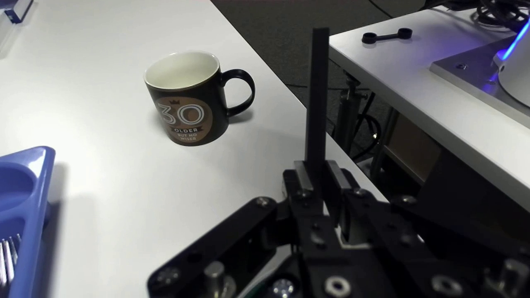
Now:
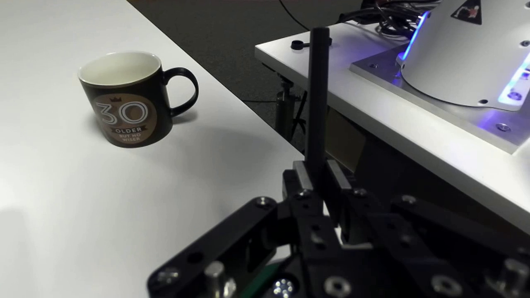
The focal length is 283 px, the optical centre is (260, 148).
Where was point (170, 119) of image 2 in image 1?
[226, 119]
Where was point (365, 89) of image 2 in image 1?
[446, 95]
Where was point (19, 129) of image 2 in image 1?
[99, 120]
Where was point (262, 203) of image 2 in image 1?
on the gripper
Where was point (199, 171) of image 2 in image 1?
[248, 176]
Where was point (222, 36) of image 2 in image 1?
[295, 18]
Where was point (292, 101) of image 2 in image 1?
[357, 100]
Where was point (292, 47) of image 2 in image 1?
[363, 40]
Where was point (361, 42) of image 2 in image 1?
[449, 34]
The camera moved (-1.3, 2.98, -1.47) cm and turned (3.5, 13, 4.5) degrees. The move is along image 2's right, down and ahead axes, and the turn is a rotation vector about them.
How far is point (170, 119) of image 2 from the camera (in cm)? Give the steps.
Match in image 1: (226, 119)
Lens distortion: small
Without the rotation = (226, 119) rotated by (-3.5, -13, -4.5) degrees = (157, 141)
Shift in y = 141 − 119 = 22 px
Pixels from centre = 141 − 148 = -7 px
Depth = (focal length × move down − pixels from centre × move ahead) / shift = (283 × 2.98 − (-7) × (-1.47)) / 22 = (843.34 − 10.29) / 22 = 833.05 / 22 = 37.9 cm
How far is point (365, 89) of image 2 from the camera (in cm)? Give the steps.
Match in image 1: (446, 95)
Lens distortion: small
Without the rotation = (446, 95) rotated by (-3.5, -13, -4.5) degrees = (360, 107)
Shift in y = 107 − 89 = 18 px
Pixels from centre = 107 − 148 = -41 px
Depth = (focal length × move down − pixels from centre × move ahead) / shift = (283 × 2.98 − (-41) × (-1.47)) / 18 = (843.34 − 60.27) / 18 = 783.07 / 18 = 43.5 cm
